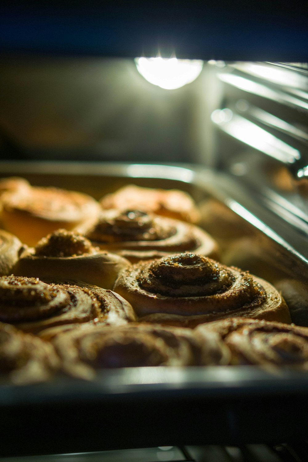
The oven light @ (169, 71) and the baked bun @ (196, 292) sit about 22 cm from each other.
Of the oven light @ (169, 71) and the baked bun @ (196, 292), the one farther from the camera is the oven light.
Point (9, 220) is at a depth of 37 cm.
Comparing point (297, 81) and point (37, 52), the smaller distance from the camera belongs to point (37, 52).
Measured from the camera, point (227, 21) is 24 cm away.
